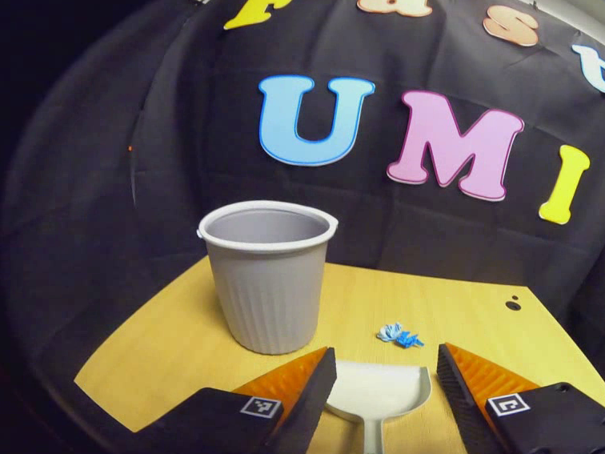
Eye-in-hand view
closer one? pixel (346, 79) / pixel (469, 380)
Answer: Pixel (469, 380)
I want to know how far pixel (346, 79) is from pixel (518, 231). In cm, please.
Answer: 63.4 centimeters
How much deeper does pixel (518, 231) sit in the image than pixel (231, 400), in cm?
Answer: 43.2 centimeters
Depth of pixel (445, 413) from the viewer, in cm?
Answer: 22.9 centimeters
